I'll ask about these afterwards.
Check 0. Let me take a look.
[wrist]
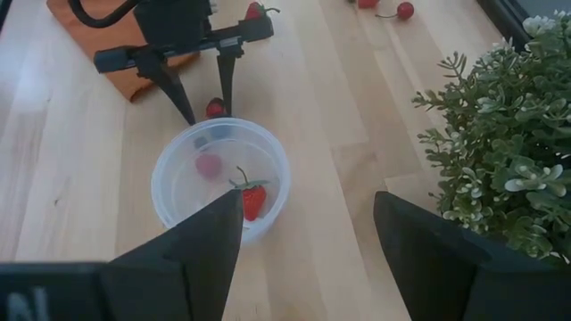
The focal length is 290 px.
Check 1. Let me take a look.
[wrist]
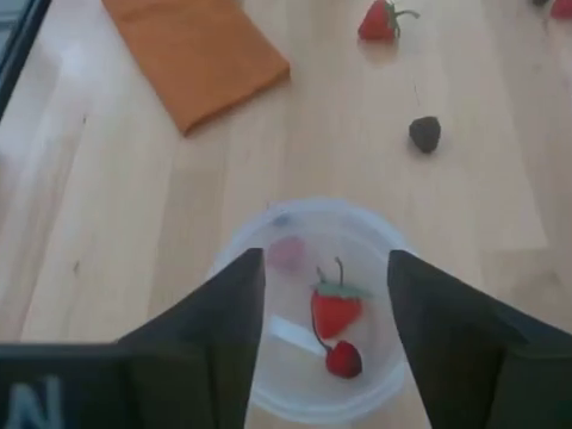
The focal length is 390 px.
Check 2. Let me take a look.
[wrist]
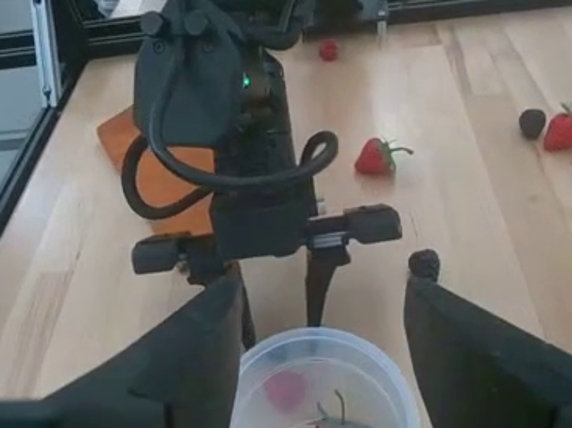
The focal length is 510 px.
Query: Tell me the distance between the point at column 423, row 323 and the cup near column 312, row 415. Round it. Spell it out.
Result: Twenty-five centimetres
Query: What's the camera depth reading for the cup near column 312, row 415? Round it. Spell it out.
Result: Thirty-two centimetres
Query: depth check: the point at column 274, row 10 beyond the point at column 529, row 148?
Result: No
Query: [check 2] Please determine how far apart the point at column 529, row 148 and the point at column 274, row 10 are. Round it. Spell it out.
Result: Thirty-one centimetres
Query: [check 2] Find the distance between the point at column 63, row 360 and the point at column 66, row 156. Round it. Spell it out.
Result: Twenty-six centimetres
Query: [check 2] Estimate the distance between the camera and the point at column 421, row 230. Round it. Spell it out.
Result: Forty-three centimetres
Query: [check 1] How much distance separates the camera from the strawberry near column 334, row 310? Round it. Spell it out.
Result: Twenty-four centimetres
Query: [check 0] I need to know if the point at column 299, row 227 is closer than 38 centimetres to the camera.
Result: Yes
